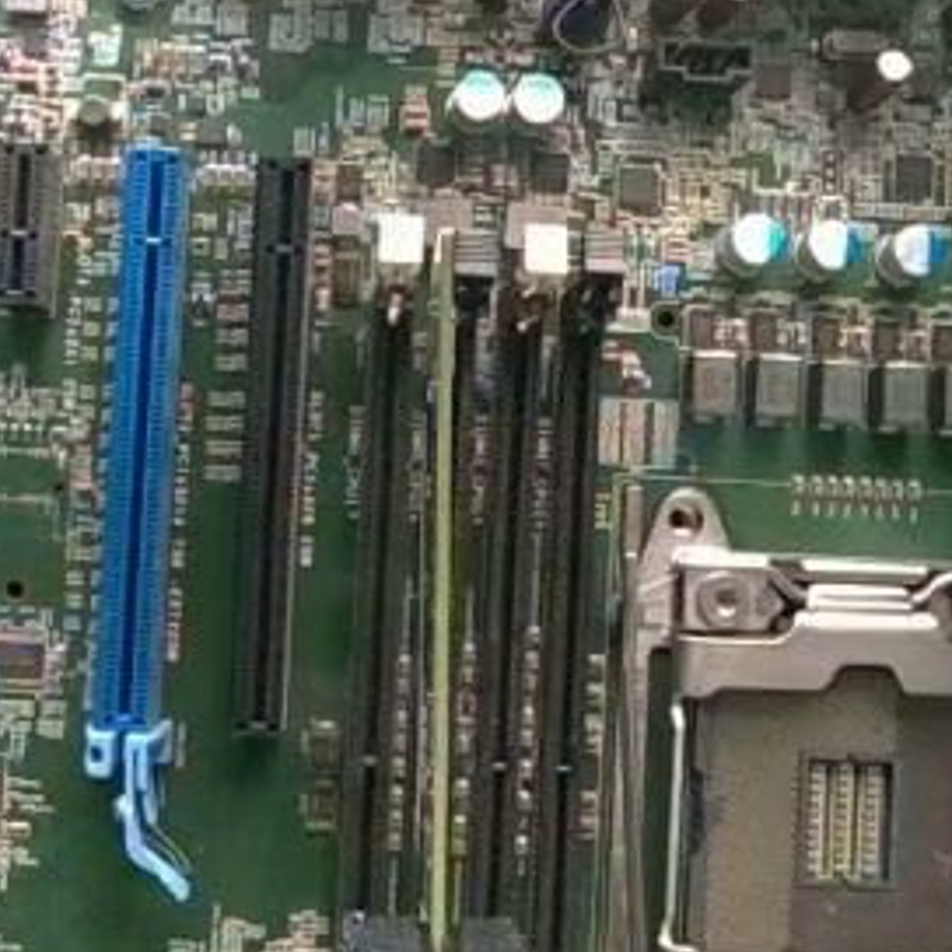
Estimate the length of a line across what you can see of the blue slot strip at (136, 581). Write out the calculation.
Physical span ≈ 10.9 cm
Edge pixels: (136, 148), (136, 862)
Span in pixels = 862 − 148 = 714 px
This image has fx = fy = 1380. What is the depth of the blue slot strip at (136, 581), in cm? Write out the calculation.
Depth = focal length × physical span / span in pixels = 1380 × 10.9 / 714 = 21.1 cm
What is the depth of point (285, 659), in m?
0.219
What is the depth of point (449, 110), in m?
0.224
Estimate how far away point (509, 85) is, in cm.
22.8
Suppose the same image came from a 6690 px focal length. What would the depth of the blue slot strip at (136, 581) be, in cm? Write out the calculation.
Depth = focal length × physical span / span in pixels = 6690 × 10.9 / 714 = 102.1 cm
